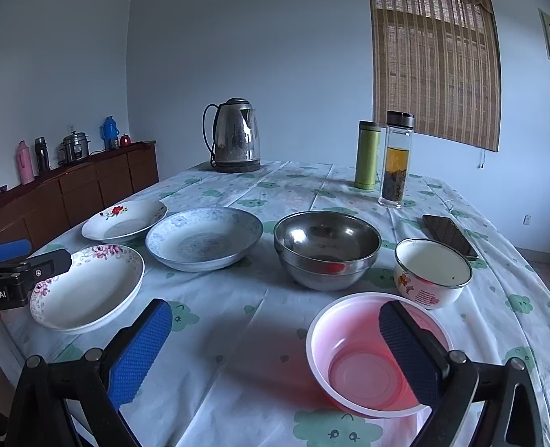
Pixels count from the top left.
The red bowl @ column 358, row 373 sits 17.6 centimeters from the camera.
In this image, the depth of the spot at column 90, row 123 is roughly 187.9 centimeters.
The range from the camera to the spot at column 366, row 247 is 28.6 centimeters.
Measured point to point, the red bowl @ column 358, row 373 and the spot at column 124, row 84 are 317.1 centimeters apart.
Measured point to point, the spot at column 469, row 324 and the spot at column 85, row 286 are 48.9 centimeters apart.
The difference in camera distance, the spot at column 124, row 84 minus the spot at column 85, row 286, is 188.8 centimeters.
